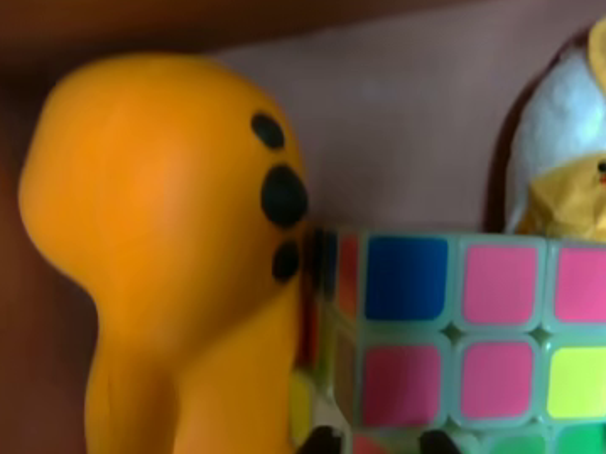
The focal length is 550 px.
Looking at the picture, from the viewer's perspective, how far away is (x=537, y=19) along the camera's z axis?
0.16 meters

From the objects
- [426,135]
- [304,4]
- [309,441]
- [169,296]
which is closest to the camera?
[309,441]

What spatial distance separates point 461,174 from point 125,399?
111mm

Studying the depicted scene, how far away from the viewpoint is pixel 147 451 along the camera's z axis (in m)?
0.12

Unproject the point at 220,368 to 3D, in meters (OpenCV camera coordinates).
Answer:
(-0.017, 0.030, 0.119)

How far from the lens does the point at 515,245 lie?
0.330 ft

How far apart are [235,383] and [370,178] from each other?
7.8 cm

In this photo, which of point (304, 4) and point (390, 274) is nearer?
point (390, 274)

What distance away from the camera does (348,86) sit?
0.17 metres

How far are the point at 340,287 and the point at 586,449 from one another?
6.2 cm

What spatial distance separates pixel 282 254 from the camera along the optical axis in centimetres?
12.3

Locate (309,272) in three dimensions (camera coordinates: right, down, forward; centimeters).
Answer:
(0.2, 1.1, 13.1)

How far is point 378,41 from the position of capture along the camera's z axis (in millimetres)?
163

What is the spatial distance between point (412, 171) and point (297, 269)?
0.195 ft

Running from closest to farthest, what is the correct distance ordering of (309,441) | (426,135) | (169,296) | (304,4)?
1. (309,441)
2. (169,296)
3. (304,4)
4. (426,135)

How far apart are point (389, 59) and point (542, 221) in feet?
0.22

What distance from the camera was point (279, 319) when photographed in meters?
0.12

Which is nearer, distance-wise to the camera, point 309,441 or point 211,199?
point 309,441

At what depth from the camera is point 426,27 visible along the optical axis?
0.16m

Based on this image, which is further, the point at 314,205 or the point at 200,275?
the point at 314,205

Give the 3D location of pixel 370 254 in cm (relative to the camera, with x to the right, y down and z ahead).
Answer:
(1.2, 0.5, 9.9)

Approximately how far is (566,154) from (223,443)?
10.7 centimetres

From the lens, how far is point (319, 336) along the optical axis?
12.1cm
